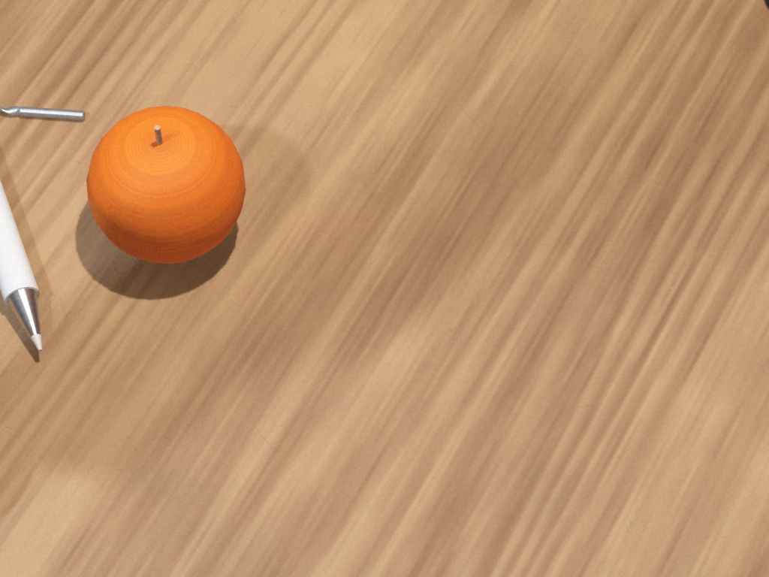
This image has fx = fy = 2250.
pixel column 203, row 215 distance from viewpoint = 90.0 centimetres.
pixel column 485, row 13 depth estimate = 100.8 centimetres.
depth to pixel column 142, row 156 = 89.6 centimetres.
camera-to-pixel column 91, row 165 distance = 91.2 centimetres.
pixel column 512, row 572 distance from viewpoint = 86.3 centimetres.
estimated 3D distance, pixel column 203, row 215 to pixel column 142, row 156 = 3.4 centimetres.
